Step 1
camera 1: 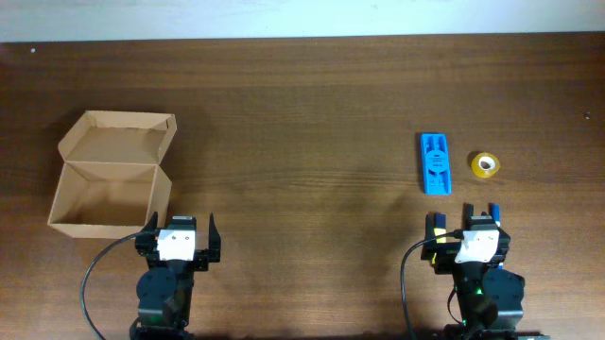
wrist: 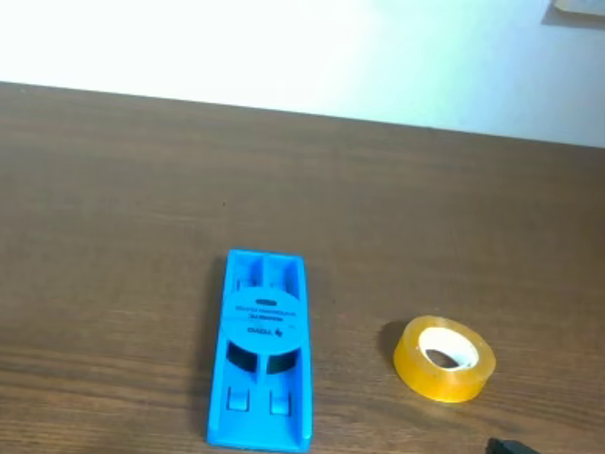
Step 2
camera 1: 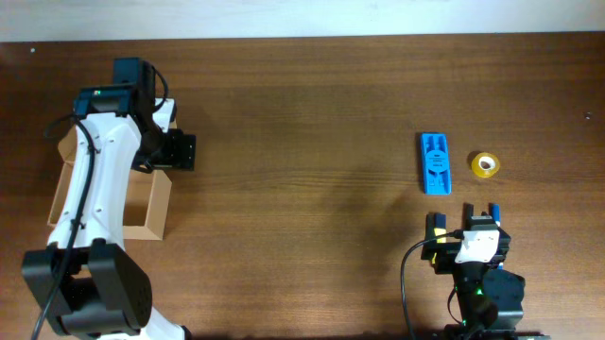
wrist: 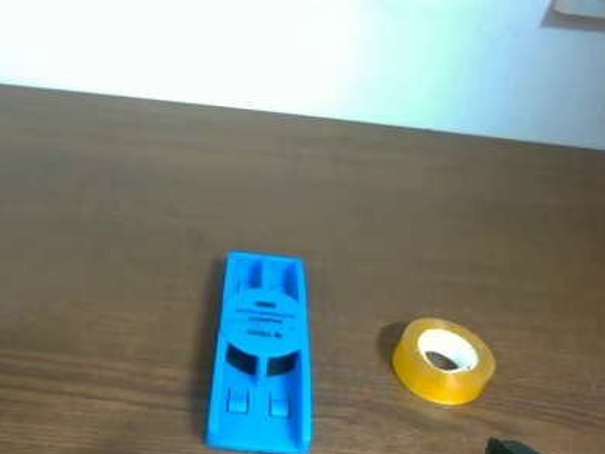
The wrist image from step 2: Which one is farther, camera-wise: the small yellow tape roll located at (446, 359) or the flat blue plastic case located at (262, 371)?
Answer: small yellow tape roll
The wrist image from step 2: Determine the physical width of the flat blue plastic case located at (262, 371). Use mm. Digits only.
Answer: 53
